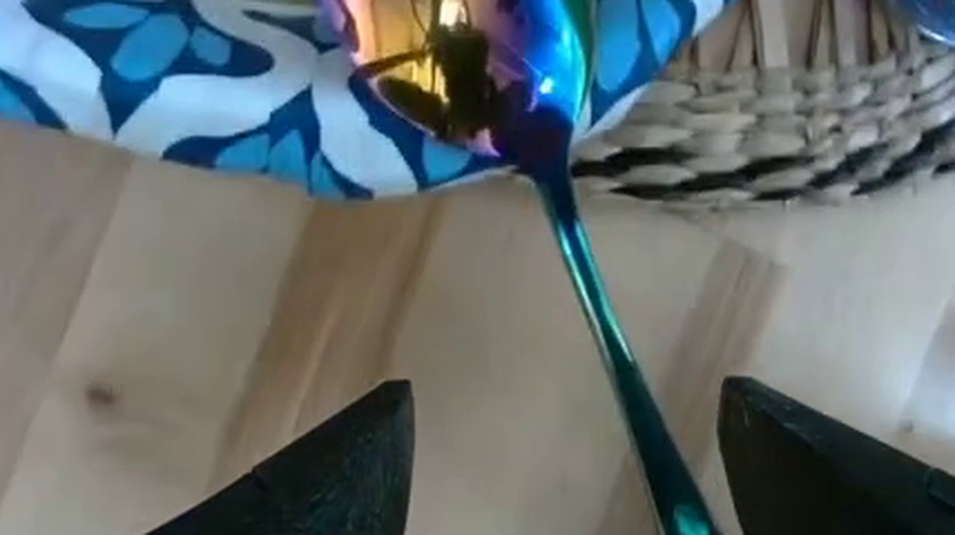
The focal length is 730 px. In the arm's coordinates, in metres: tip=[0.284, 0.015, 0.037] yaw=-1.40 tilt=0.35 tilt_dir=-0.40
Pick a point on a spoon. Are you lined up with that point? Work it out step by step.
Spoon: at (567, 239)
Going straight down, the gripper lands at: (526, 372)
Offset right in the picture ≈ 0.008 m
Offset up in the picture ≈ 0.027 m
Picture right, in the arm's axes = (cos(yaw), sin(yaw)) = (cos(-1.40), sin(-1.40)) = (0.170, -0.985)
Picture up, in the arm's axes = (-sin(yaw), cos(yaw)) = (0.985, 0.170)
Move = offset right × picture right + offset up × picture up = 0.008 × (0.170, -0.985) + 0.027 × (0.985, 0.170) = (0.028, -0.003) m
Goal = tip + move = (0.284, 0.015) + (0.028, -0.003) = (0.312, 0.012) m
Distance to move = √(0.028² + (-0.003)²) = 0.028 m
Lined up (within 0.02 m)? 0.028 ≥ 0.02, so no
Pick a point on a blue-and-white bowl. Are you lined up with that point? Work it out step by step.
Blue-and-white bowl: at (99, 63)
Going straight down, the gripper lands at: (526, 372)
Offset right in the picture ≈ -0.067 m
Offset up in the picture ≈ 0.051 m
Picture right, in the arm's axes = (cos(yaw), sin(yaw)) = (cos(-1.40), sin(-1.40)) = (0.170, -0.985)
Picture up, in the arm's axes = (-sin(yaw), cos(yaw)) = (0.985, 0.170)
Move = offset right × picture right + offset up × picture up = -0.067 × (0.170, -0.985) + 0.051 × (0.985, 0.170) = (0.039, 0.075) m
Goal = tip + move = (0.284, 0.015) + (0.039, 0.075) = (0.323, 0.090) m
Distance to move = √(0.039² + 0.075²) = 0.085 m
Lined up (within 0.02 m)? 0.085 ≥ 0.02, so no
